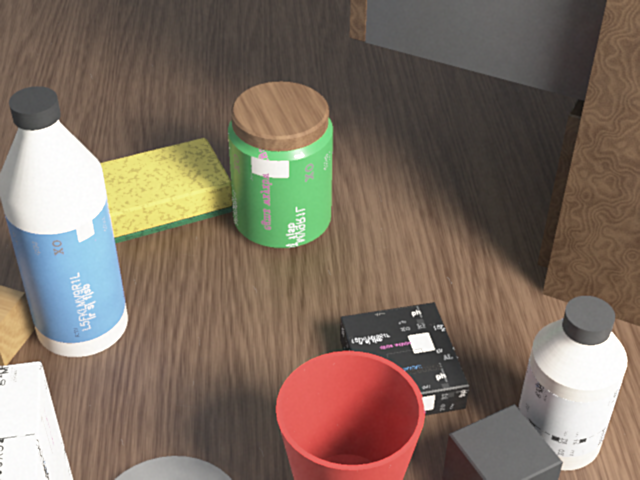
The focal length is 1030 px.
Depth of the cup at [349, 418] from the viewer, in centimetres?
=> 67.7 cm
Depth of the spot at [625, 233] from the viewer, in centimetres?
=> 74.0 cm
Depth of the bottle at [61, 230] from the viewer, in centimetres?
=> 67.9 cm
Depth of the jar at [281, 164] from the viewer, in centimetres?
=> 78.3 cm
Depth of the spot at [549, 307] from the viewer, in centimetres?
=> 80.3 cm
Depth of the spot at [497, 139] from the viewer, in centimetres?
=> 96.1 cm
Of the spot at [537, 83] and the spot at [105, 64], which lies nearer to the camera?
=> the spot at [537, 83]
What distance is the spot at [359, 470] from the camera at, in centimetres?
=> 58.5 cm
